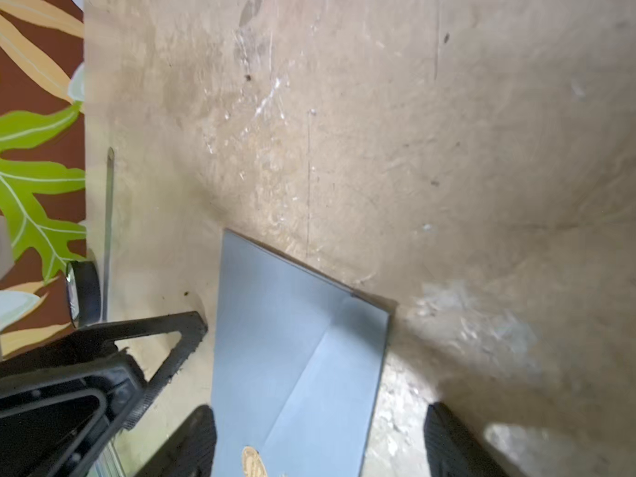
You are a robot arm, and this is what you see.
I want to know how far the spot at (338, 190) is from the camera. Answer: Depth: 0.117 metres.
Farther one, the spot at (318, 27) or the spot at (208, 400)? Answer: I'd go with the spot at (208, 400).
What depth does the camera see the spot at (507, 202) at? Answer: Roughly 0.080 metres.
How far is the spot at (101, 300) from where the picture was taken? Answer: It's 0.384 metres away.
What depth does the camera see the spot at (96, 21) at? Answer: I'd estimate 0.327 metres.
